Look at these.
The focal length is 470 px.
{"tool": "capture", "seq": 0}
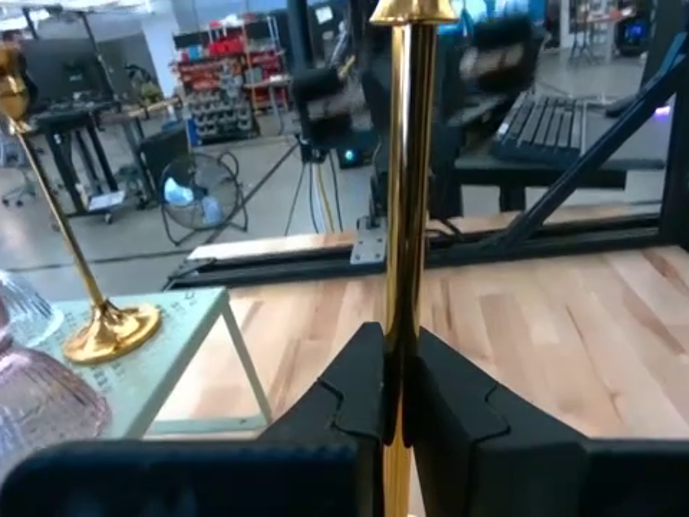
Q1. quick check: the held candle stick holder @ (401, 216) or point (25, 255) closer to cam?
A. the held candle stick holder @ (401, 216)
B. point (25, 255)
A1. A. the held candle stick holder @ (401, 216)

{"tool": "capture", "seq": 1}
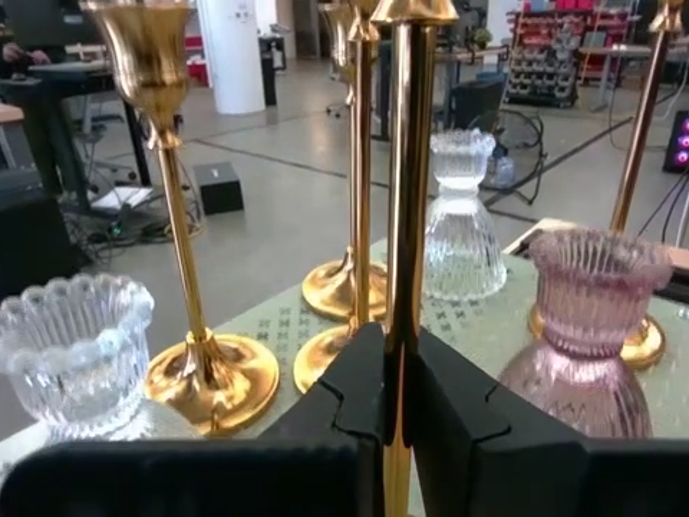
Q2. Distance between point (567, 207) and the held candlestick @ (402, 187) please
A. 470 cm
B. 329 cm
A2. B. 329 cm

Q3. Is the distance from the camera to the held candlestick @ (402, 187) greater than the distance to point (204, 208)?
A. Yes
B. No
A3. B. No

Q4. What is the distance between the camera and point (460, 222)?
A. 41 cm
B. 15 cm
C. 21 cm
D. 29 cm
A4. D. 29 cm

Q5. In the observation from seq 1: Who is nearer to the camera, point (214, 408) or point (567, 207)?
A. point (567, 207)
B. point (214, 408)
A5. B. point (214, 408)

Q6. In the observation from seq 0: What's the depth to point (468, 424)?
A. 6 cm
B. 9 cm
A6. A. 6 cm

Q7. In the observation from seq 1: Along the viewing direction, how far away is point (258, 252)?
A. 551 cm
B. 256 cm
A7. B. 256 cm

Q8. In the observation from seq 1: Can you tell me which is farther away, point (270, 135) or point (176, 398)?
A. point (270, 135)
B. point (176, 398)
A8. A. point (270, 135)

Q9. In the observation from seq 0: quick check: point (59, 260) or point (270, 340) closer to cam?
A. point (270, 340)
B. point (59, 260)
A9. A. point (270, 340)

